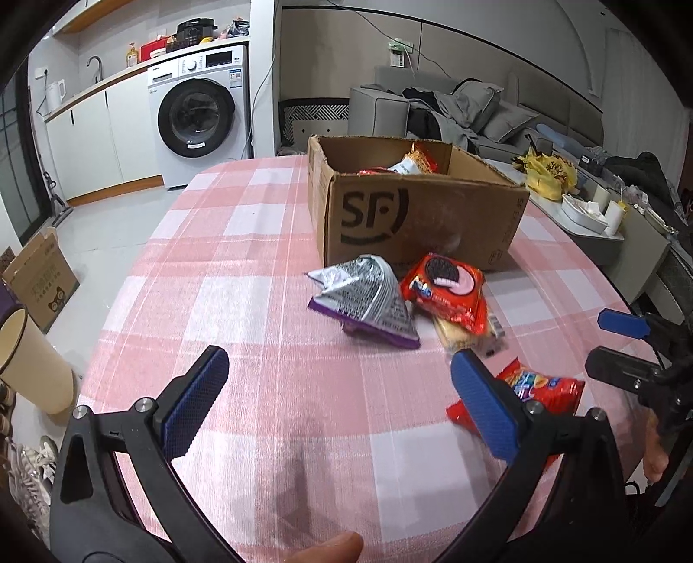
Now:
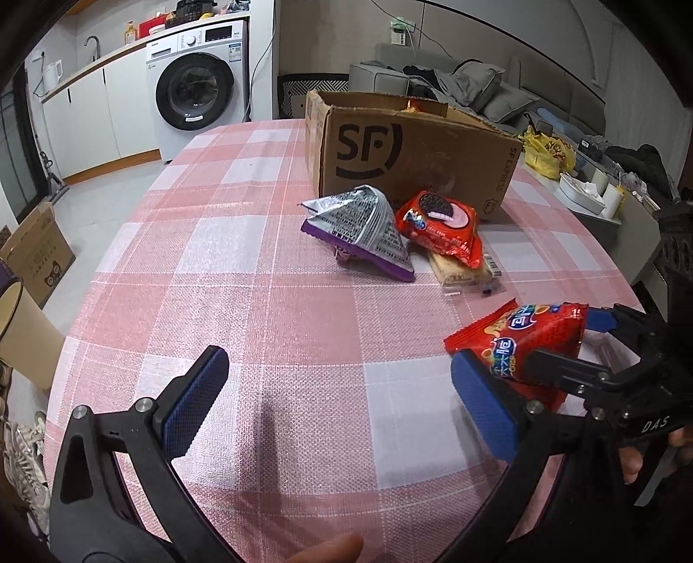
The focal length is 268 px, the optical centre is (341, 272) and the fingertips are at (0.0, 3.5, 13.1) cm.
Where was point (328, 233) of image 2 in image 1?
[335, 311]
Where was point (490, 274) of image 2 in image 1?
[493, 336]
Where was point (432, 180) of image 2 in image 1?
[439, 240]
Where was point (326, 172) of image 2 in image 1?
[331, 240]
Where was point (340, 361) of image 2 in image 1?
[348, 433]
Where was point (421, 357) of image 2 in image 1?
[424, 426]
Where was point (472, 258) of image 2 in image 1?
[476, 323]
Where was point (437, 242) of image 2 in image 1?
[442, 309]
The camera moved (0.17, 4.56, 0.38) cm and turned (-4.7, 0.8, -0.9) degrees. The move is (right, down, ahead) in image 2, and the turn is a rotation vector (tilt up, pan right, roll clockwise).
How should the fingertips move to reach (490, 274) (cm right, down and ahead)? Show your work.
Same point in image 1: (493, 336)
Lens distortion: too large to triangulate
Estimated depth ~ 24.4 cm
Right of the camera ~ 15.2 cm
Down from the camera ~ 0.2 cm
Offset = (right, down, depth) - fingertips = (15.2, 0.2, 24.4) - (0.0, 3.5, 13.1) = (15.2, -3.3, 11.3) cm
If I closed now, would that point be between the fingertips? no
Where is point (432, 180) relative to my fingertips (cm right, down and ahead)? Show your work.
Same point in image 1: (439, 240)
Lens distortion: too large to triangulate
Estimated depth ~ 28.0 cm
Right of the camera ~ 10.5 cm
Down from the camera ~ -10.5 cm
Offset = (right, down, depth) - fingertips = (10.5, -10.5, 28.0) - (0.0, 3.5, 13.1) = (10.5, -14.0, 14.9) cm
If I closed now, would that point be between the fingertips? no
